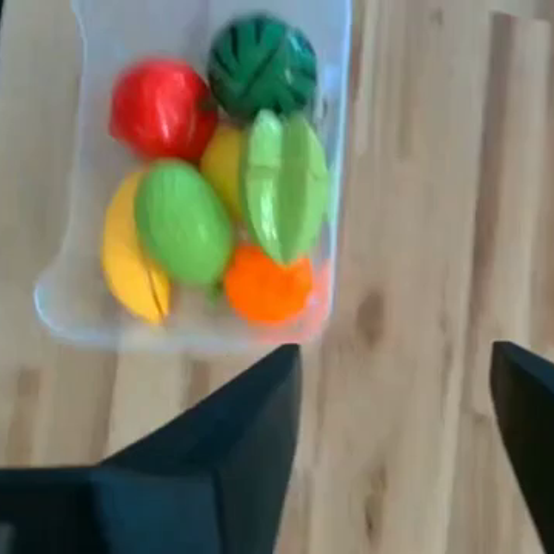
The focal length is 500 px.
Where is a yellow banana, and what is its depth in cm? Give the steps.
Position in the image: (130, 263)
Edge pixels: (115, 194), (148, 322)
Size in the image = sqrt((148 - 115)^2 + (322 - 194)^2) = 132 px
Actual size: about 7.5 cm
Depth = focal length * actual size / size in the image = 500 * 7.5 / 132 = 28.4 cm
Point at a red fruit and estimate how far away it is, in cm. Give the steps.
Position in the image: (159, 105)
Edge pixels: (112, 107), (215, 111)
Size in the image = sqrt((215 - 112)^2 + (111 - 107)^2) = 103 px
Actual size: about 5.7 cm
Depth = focal length * actual size / size in the image = 500 * 5.7 / 103 = 27.7 cm
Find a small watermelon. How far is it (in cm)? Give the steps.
Position in the image: (263, 62)
Edge pixels: (207, 75), (316, 58)
Size in the image = sqrt((316 - 207)^2 + (75 - 58)^2) = 110 px
Actual size: about 6.4 cm
Depth = focal length * actual size / size in the image = 500 * 6.4 / 110 = 29.1 cm
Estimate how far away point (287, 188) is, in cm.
26.1
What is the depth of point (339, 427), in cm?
33.8
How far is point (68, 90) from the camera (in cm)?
32.6
